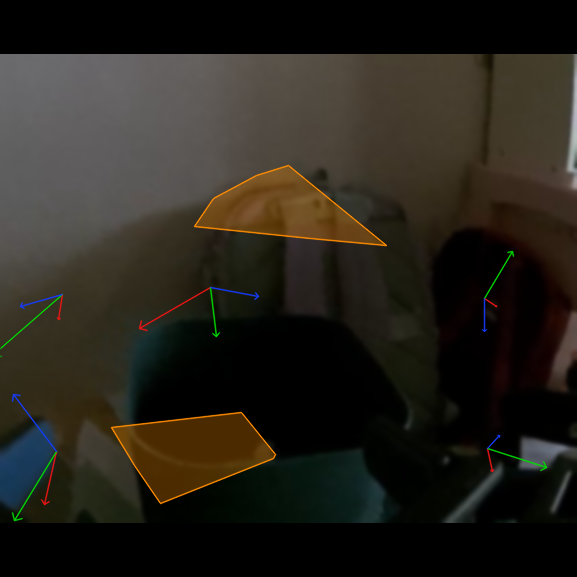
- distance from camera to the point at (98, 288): 27.9 inches.
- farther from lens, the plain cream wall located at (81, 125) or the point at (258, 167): The point at (258, 167).
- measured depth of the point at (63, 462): 30.7 inches.
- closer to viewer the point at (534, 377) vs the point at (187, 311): The point at (534, 377).
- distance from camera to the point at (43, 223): 25.5 inches.
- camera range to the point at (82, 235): 26.5 inches.
